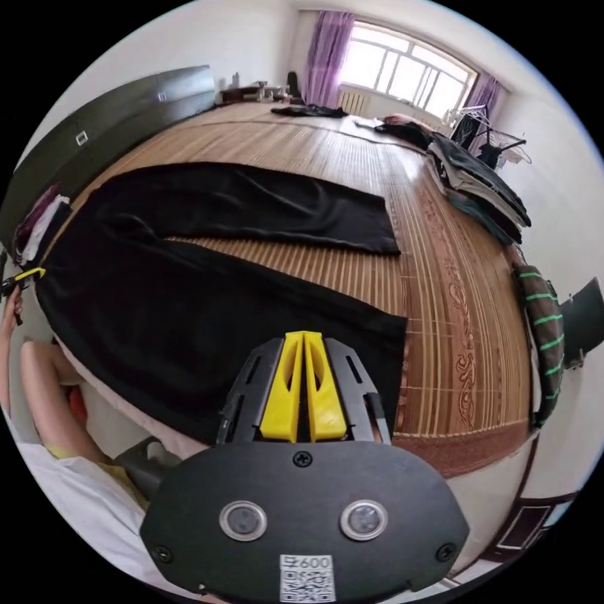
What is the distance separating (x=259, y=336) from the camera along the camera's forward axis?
0.625 ft

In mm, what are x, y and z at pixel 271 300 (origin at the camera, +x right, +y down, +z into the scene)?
(-37, -3, 217)

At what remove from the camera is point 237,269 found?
231 mm

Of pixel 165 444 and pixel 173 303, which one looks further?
pixel 173 303

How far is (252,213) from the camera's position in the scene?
28.8 cm

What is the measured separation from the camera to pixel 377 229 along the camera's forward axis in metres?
0.296

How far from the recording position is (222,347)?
0.609 ft

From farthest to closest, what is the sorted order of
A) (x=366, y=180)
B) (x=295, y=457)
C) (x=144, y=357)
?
(x=366, y=180), (x=144, y=357), (x=295, y=457)

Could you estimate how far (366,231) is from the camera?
0.291m

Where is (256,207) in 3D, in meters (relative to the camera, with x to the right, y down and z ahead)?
(-0.080, -0.168, 0.297)

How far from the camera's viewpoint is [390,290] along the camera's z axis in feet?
0.776

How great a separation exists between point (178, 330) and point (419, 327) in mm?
294

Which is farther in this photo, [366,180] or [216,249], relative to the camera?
[366,180]

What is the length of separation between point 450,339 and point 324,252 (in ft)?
0.695

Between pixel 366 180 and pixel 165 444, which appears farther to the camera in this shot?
pixel 366 180

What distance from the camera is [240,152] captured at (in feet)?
1.346

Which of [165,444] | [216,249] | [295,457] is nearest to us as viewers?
[295,457]

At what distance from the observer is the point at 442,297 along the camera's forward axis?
0.217 meters

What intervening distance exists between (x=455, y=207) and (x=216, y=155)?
696 mm

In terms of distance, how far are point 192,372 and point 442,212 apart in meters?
0.558

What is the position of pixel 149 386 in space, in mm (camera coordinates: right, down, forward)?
(-175, 93, 152)

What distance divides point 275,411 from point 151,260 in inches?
11.17

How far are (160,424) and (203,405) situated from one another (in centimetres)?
6.7
